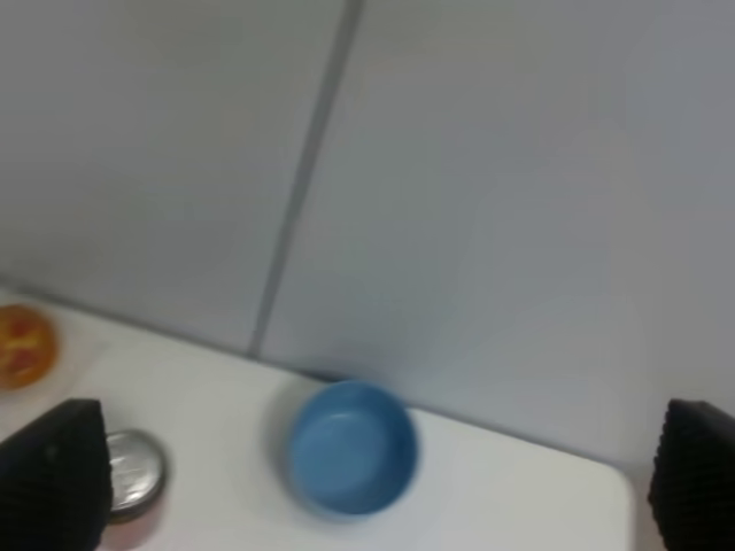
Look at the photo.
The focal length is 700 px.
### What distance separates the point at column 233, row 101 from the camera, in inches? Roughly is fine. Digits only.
16

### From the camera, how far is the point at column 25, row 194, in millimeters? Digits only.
520

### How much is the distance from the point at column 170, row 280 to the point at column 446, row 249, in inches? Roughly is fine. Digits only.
9

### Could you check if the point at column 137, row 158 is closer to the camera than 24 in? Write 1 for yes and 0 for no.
1

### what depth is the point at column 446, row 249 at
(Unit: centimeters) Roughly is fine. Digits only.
48

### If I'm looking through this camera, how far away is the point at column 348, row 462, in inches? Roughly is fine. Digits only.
24

